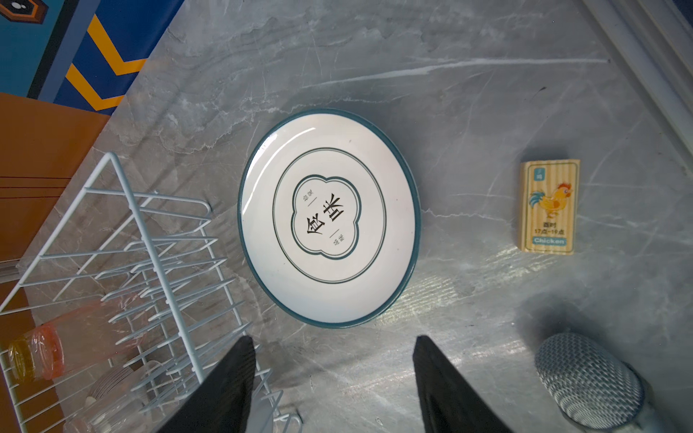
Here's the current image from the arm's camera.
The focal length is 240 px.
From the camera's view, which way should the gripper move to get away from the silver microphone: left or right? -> Left
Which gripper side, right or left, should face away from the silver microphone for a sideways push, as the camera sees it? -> Left
